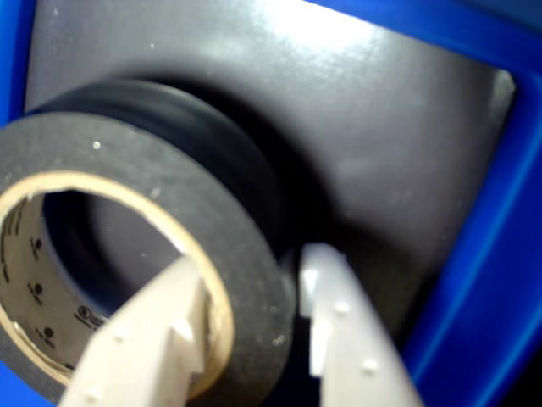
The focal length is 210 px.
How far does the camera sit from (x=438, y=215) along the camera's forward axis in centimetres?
10.7

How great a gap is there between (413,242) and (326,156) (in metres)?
0.067

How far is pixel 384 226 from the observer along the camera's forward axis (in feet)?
0.368

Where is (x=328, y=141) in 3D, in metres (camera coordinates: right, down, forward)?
(0.032, -0.031, 0.105)

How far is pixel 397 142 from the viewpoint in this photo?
0.101m

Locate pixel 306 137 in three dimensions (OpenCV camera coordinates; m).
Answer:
(0.021, -0.033, 0.106)

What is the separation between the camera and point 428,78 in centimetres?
9.2

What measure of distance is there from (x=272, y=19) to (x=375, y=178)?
0.294ft

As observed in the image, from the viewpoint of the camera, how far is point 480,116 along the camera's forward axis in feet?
0.306

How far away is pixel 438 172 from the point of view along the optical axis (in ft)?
0.334

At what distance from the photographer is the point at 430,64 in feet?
0.297

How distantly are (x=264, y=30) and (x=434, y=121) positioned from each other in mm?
89

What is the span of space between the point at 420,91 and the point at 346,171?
0.047 metres

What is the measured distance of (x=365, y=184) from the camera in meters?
0.108
